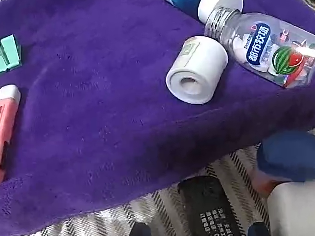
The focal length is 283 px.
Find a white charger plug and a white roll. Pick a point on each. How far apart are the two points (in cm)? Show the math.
White charger plug: at (301, 212), depth ≈ 11.6 cm
White roll: at (196, 69), depth ≈ 14.6 cm
Offset across the image ≈ 8.4 cm
Depth offset = 14.6 - 11.6 = 3.0 cm
Straight-line distance = √(offset across the image² + depth offset²) = √(8.4² + 3.0²) = 8.9 cm
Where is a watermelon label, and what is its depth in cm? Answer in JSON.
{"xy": [272, 53], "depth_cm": 16.3}
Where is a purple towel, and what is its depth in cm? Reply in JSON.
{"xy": [110, 97], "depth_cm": 16.7}
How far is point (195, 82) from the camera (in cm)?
15.3
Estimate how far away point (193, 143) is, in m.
0.123
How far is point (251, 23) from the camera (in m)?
0.163
